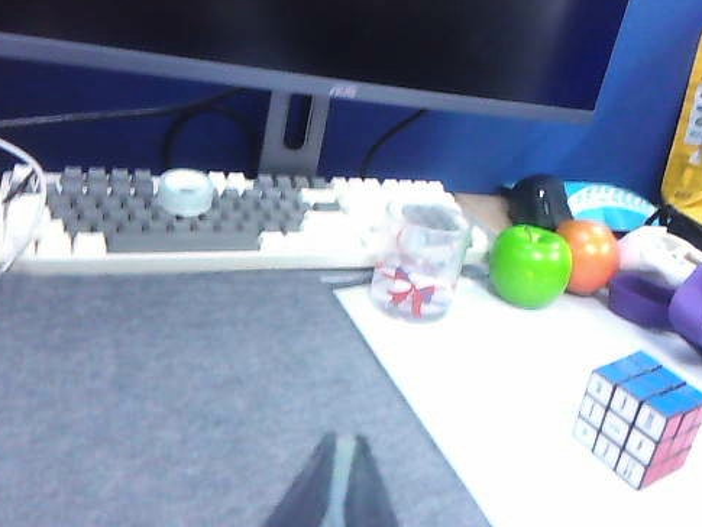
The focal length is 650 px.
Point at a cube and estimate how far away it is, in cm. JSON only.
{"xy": [639, 419], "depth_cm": 42.2}
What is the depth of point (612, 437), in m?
0.437
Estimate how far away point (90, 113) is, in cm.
60.6
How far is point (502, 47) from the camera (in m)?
0.649
